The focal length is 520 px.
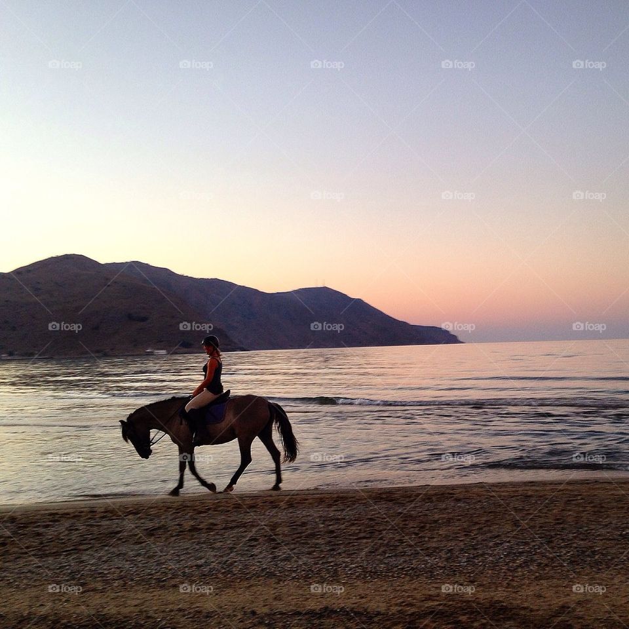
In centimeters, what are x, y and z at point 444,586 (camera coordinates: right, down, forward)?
(137, 287, 545)

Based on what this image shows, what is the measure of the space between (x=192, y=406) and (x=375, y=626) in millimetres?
6503

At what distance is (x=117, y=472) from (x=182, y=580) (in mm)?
8258

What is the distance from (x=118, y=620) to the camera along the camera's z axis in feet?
16.1

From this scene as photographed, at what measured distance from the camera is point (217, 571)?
19.8ft

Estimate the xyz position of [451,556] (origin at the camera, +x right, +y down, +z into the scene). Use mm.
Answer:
(1664, 2949, 6301)

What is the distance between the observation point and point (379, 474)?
40.7 ft

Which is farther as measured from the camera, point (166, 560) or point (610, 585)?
point (166, 560)

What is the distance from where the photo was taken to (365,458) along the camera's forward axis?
14383mm

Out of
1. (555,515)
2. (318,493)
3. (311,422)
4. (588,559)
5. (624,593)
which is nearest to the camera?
(624,593)

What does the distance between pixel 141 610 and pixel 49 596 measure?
121cm

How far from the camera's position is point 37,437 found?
18703mm

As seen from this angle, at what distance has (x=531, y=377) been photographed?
48.2m

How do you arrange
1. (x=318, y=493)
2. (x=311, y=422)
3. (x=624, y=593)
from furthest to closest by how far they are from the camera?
1. (x=311, y=422)
2. (x=318, y=493)
3. (x=624, y=593)

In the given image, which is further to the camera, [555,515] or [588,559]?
[555,515]

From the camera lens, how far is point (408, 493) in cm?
980

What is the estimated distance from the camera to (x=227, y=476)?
485 inches

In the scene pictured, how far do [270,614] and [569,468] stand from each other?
10.6 metres

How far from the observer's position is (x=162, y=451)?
16375mm

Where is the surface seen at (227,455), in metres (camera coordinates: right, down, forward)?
(-2.59, 4.16, 15.30)

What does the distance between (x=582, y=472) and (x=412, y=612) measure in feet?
31.0

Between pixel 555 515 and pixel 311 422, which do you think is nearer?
pixel 555 515

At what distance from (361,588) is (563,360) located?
81.0 meters
